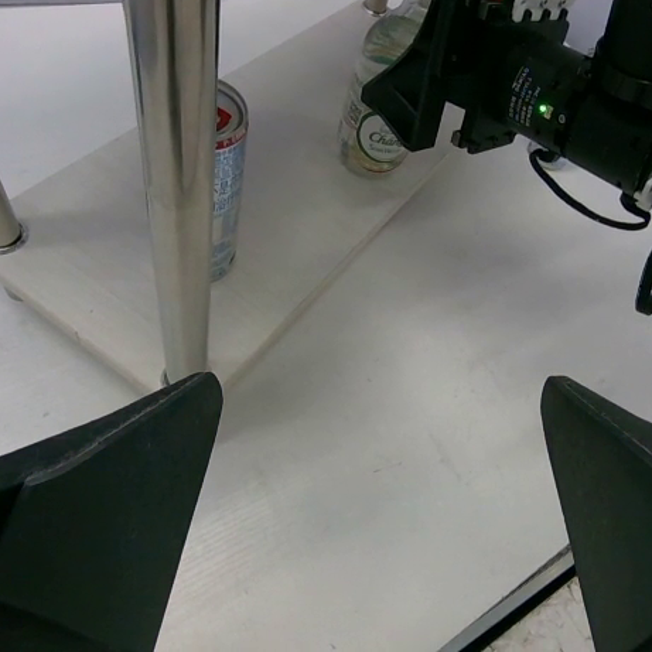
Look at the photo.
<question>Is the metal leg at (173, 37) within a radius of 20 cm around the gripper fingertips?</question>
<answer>Yes.</answer>
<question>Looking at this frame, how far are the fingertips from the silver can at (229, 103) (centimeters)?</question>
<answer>Roughly 20.4 cm.</answer>
